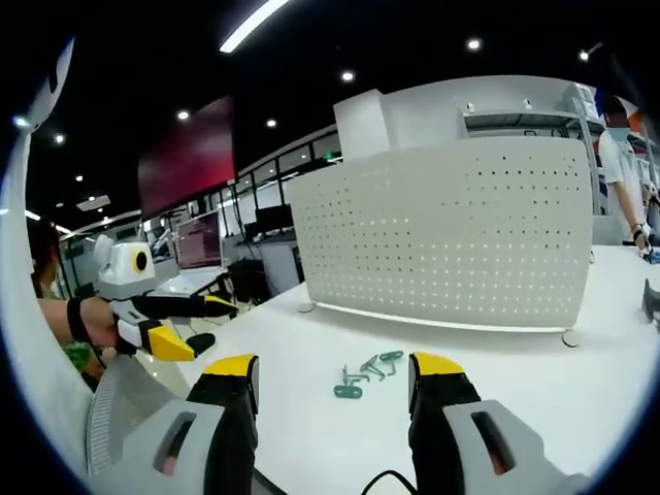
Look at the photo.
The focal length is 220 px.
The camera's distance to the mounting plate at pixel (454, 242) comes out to 0.36 meters.
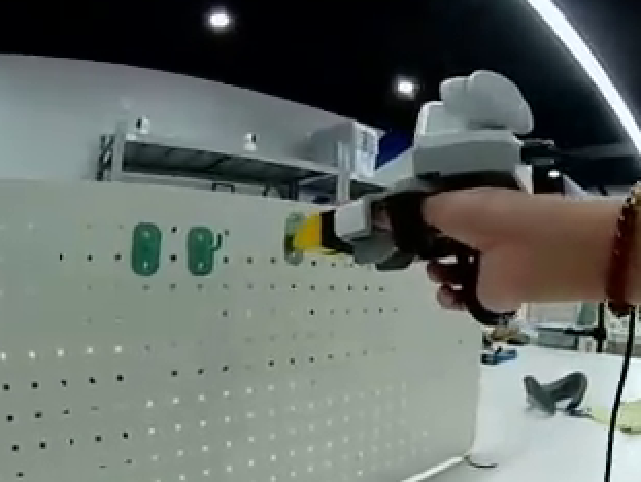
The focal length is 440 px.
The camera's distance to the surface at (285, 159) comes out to 2.78 meters.
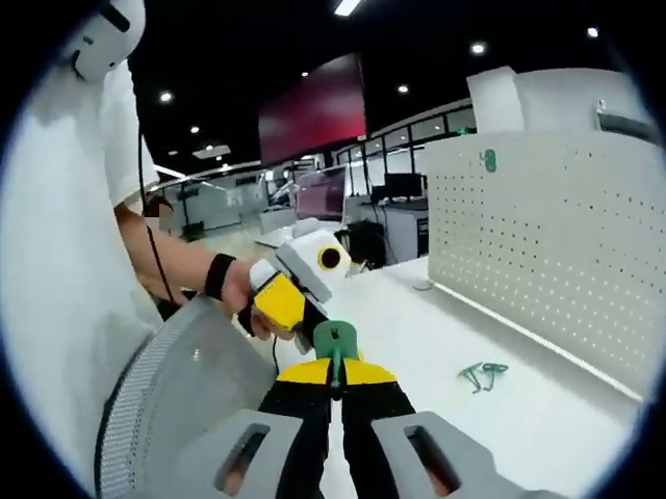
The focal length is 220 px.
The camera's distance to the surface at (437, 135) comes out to 3.38 meters.
